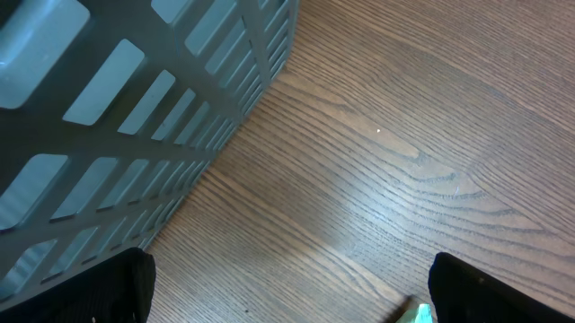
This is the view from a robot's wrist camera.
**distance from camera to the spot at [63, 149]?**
3.6 inches

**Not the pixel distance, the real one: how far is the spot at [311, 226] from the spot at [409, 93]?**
6.3 inches

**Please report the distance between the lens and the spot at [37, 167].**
3.4 inches

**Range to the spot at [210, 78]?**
6.1 inches

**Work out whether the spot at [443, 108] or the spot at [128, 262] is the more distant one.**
the spot at [443, 108]

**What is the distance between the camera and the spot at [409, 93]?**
11.1 inches

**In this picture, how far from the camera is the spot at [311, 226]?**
11.0 inches

